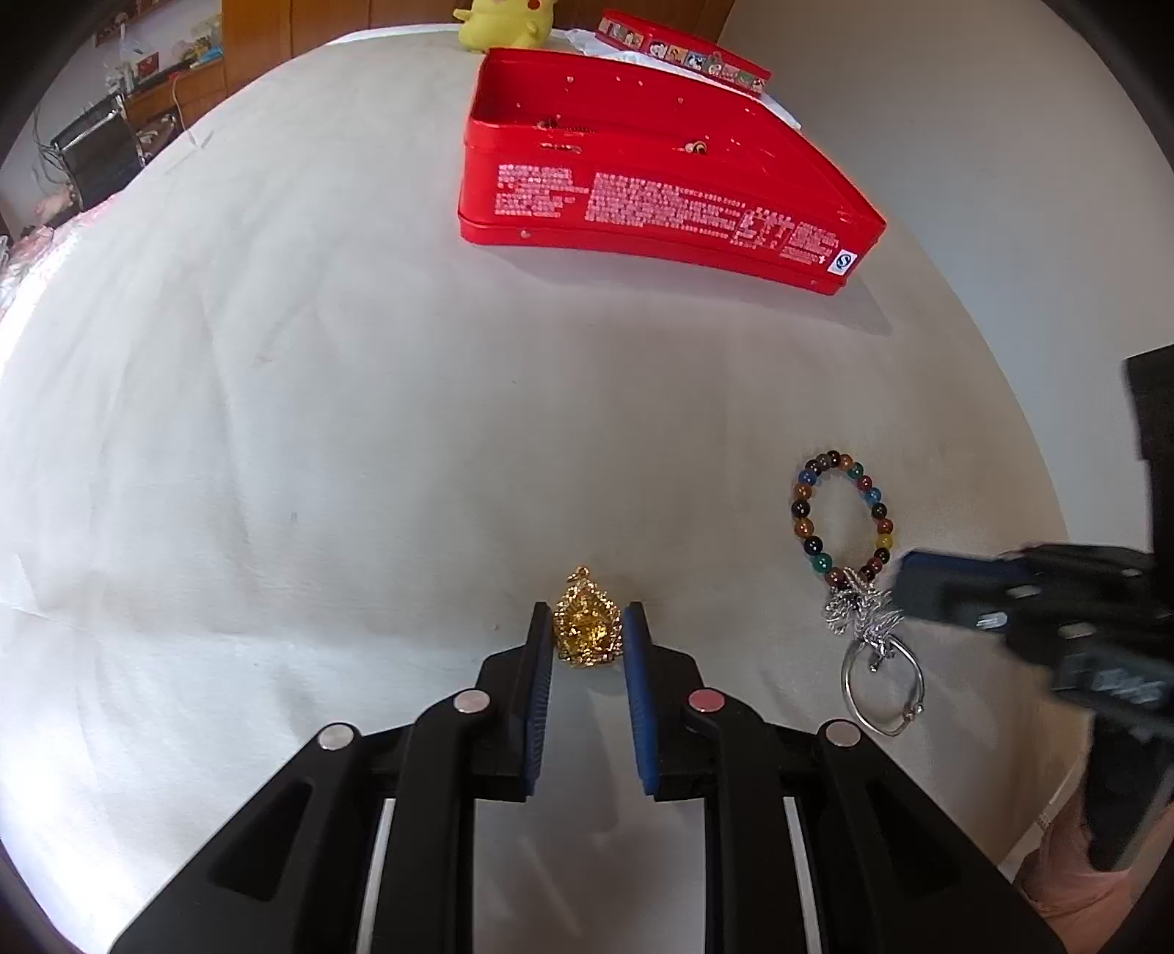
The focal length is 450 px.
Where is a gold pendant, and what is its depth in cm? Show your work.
Pixel: (588, 637)
Endpoints: (584, 566), (589, 665)
Apparent size = sqrt((589 - 584)**2 + (665 - 566)**2) = 99 px
Real size ~ 2.9 cm
Distance = focal length * real size / apparent size = 450 * 2.9 / 99 = 13.2 cm
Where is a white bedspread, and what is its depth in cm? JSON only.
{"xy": [307, 442], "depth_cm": 13.8}
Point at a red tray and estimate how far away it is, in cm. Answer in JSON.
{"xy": [580, 150], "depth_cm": 15.4}
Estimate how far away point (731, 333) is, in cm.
20.7
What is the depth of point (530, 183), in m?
0.167
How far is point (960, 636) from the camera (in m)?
0.170
